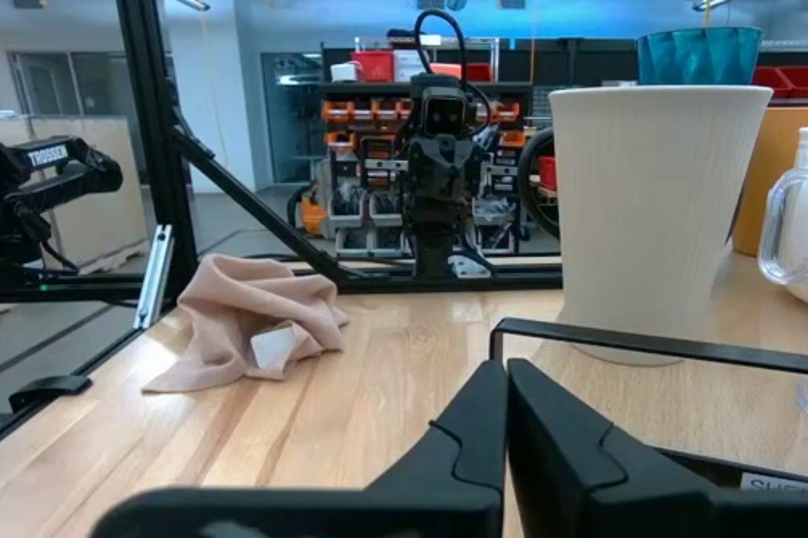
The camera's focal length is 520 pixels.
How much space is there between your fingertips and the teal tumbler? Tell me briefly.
14.5 inches from the fingertips.
